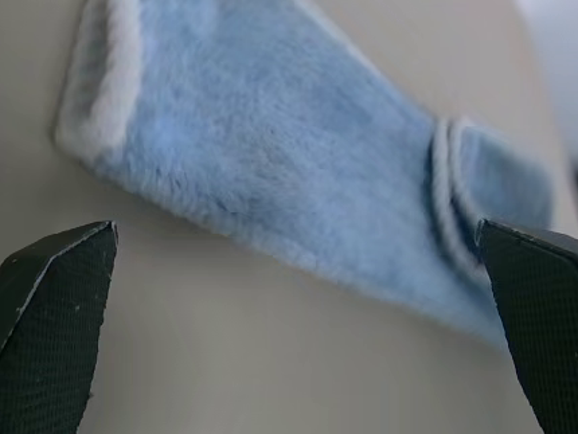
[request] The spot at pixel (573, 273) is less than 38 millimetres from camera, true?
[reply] no
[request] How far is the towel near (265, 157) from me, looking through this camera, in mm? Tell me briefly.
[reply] The towel near (265, 157) sits 158 millimetres from the camera.
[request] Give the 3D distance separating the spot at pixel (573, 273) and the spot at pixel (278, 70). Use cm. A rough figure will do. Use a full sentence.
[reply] The spot at pixel (573, 273) and the spot at pixel (278, 70) sit about 12 centimetres from each other.
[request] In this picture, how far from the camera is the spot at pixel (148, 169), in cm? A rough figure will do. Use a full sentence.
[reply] The camera sees the spot at pixel (148, 169) at a depth of 12 centimetres.
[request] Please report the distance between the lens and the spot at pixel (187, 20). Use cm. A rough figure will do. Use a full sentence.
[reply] The distance between the lens and the spot at pixel (187, 20) is 15 centimetres.
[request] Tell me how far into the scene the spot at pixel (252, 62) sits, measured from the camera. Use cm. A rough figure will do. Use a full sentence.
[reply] From the viewpoint of this photo, the spot at pixel (252, 62) is 17 centimetres away.
